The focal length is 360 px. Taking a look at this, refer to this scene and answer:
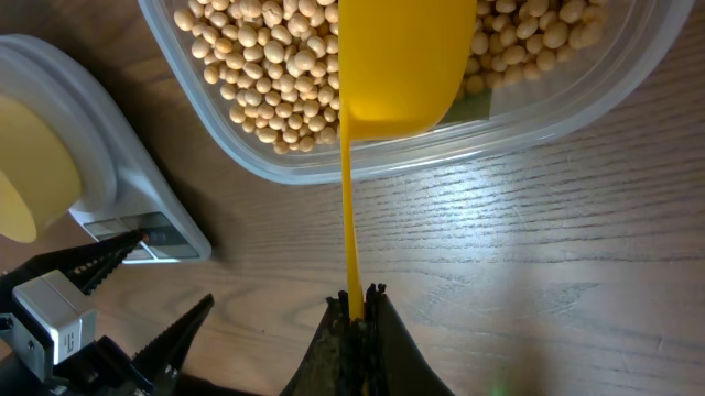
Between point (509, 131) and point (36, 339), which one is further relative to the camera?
point (36, 339)

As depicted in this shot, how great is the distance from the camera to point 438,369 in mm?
302

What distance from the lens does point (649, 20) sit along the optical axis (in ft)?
0.28

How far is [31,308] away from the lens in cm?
20.0

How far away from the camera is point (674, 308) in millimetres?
193

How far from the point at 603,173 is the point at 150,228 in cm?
34.1

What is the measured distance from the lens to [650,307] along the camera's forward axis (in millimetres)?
198

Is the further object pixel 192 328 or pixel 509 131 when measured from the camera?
pixel 192 328

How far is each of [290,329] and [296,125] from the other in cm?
27.0

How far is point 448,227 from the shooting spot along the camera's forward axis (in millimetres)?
223

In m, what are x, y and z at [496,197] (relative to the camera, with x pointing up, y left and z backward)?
(-0.001, -0.082, -0.200)

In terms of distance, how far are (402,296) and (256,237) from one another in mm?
130

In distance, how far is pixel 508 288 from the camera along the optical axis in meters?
0.23

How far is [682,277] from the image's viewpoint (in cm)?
18.3

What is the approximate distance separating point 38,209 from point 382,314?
28.4 cm

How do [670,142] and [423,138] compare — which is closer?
[423,138]

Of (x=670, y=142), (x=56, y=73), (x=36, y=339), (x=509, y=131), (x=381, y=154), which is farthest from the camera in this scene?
(x=56, y=73)

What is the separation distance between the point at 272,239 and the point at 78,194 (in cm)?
16.2

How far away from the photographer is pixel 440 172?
8.09 inches

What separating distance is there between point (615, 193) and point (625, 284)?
6.0cm

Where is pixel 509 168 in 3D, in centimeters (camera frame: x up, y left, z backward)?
(1.4, -8.5, -18.8)

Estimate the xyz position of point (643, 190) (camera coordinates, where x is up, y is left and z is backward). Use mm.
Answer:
(3, -140, -168)

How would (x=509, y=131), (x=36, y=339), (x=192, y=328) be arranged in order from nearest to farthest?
(x=509, y=131) → (x=36, y=339) → (x=192, y=328)
